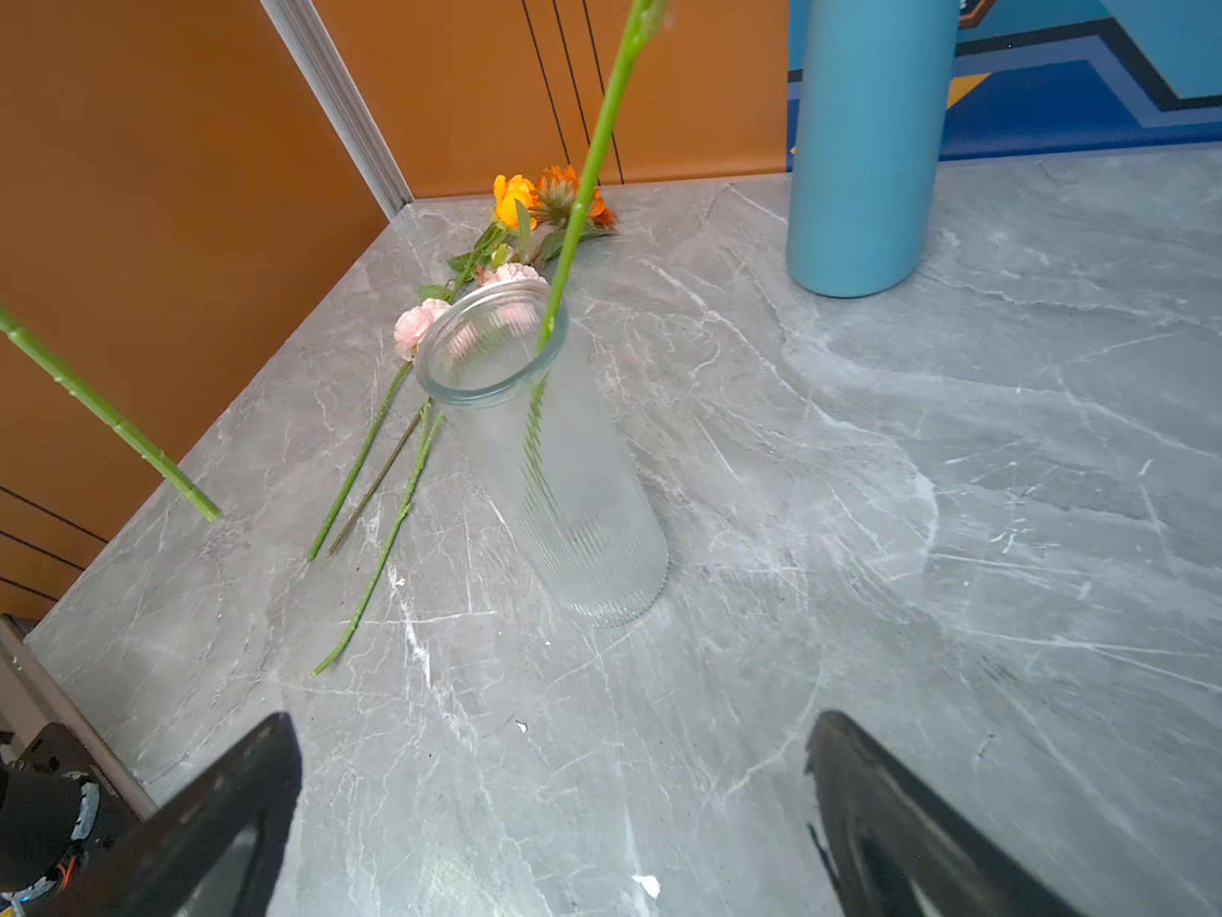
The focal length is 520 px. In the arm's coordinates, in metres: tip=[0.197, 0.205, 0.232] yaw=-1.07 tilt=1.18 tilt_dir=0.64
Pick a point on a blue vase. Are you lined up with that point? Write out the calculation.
Blue vase: pixel (880, 46)
Going straight down, the gripper lands at: (702, 835)
Offset right in the picture ≈ 0.189 m
Offset up in the picture ≈ 0.332 m
Picture right, in the arm's axes = (cos(yaw), sin(yaw)) = (cos(-1.07), sin(-1.07)) = (0.480, -0.877)
Picture up, in the arm's axes = (-sin(yaw), cos(yaw)) = (0.877, 0.480)
Move = offset right × picture right + offset up × picture up = 0.189 × (0.480, -0.877) + 0.332 × (0.877, 0.480) = (0.382, -0.006) m
New position = tip + move = (0.197, 0.205) + (0.382, -0.006) = (0.579, 0.199) m
Length of the move = √(0.382² + (-0.006)²) = 0.382 m
Lined up (within 0.02 m)? 0.382 ≥ 0.02, so no
